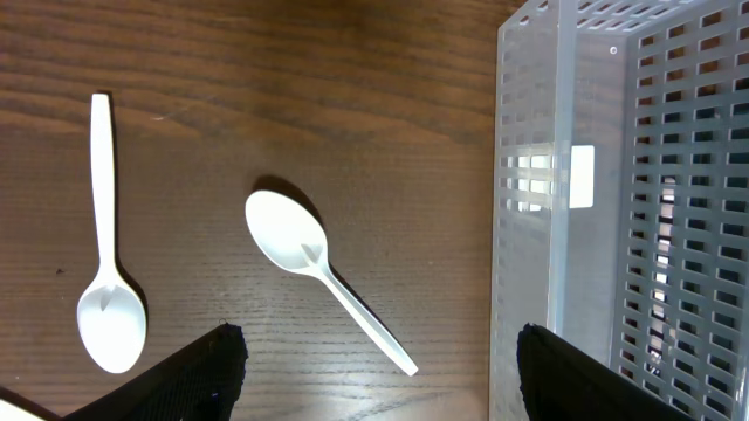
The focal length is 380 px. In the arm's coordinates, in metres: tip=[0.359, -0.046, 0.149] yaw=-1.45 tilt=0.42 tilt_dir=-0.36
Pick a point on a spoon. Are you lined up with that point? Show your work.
Spoon: pixel (287, 232)
Where the gripper would land: (327, 242)
Gap right in the image ≈ -0.025 m
Gap up in the image ≈ 0.007 m
Image right, in the arm's axes = (cos(yaw), sin(yaw)) = (cos(-1.45), sin(-1.45)) = (0.121, -0.993)
Image up, in the arm's axes = (-sin(yaw), cos(yaw)) = (0.993, 0.121)
Move = gap right × image right + gap up × image up = -0.025 × (0.121, -0.993) + 0.007 × (0.993, 0.121) = (0.004, 0.026) m
Goal = tip + move = (0.359, -0.046) + (0.004, 0.026) = (0.363, -0.020) m
Distance to move = √(0.004² + 0.026²) = 0.026 m
Lined up (within 0.02 m)? 0.026 ≥ 0.02, so no
